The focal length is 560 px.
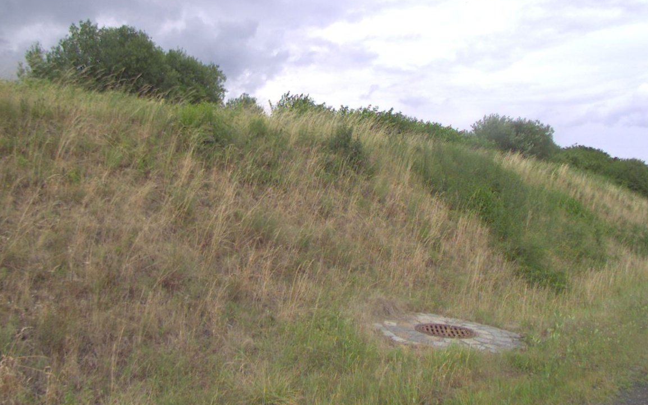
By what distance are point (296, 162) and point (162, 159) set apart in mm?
3152

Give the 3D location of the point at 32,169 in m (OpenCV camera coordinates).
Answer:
(-3.87, -0.43, 7.10)

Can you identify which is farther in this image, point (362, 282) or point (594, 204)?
point (594, 204)

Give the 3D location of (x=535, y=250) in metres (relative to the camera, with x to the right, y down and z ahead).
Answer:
(5.57, 1.23, 15.38)

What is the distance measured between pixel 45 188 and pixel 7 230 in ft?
3.44

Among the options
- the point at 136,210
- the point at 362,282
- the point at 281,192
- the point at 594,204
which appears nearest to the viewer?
the point at 136,210

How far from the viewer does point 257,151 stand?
11.4 m

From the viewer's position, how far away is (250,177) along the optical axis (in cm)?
1040

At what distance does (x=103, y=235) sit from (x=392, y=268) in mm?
4927

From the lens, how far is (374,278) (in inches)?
359

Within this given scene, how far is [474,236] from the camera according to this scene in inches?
552

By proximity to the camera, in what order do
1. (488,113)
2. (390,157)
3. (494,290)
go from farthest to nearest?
(488,113)
(390,157)
(494,290)

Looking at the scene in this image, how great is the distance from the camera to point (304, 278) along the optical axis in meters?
8.20

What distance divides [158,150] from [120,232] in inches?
109

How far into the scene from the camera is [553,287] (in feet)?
42.5

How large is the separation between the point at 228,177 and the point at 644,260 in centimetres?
1684

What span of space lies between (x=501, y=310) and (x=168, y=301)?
5.51m

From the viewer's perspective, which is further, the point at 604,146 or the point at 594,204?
the point at 604,146

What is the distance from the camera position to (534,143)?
55096mm

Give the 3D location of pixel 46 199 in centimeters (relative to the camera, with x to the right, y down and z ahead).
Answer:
(-360, -4, 694)

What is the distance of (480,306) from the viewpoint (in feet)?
29.7

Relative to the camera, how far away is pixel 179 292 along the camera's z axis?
665 cm

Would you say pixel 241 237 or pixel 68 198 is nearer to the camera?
pixel 68 198
